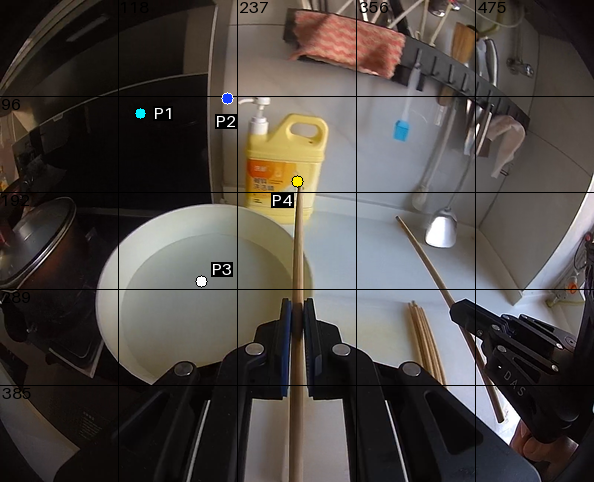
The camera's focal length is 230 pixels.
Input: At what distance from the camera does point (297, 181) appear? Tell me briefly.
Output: It's 0.394 m away.
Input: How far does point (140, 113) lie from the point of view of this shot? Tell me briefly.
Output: 0.288 m.
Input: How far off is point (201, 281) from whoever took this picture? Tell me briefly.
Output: 0.306 m from the camera.
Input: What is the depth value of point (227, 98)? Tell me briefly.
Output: It's about 0.357 m away.
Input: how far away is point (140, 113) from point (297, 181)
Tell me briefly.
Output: Roughly 0.331 m in a straight line.
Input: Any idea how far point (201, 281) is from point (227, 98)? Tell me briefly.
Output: They're about 0.344 m apart.
